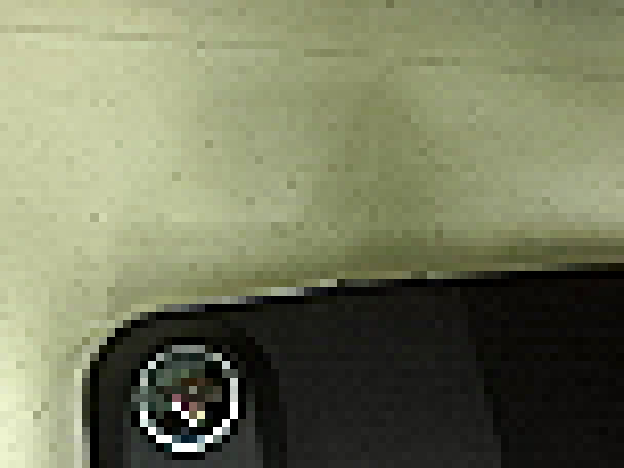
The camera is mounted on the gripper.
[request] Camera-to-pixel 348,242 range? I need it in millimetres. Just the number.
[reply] 768
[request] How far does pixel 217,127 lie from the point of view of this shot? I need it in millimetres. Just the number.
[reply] 776
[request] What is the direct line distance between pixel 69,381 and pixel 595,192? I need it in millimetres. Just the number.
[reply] 600
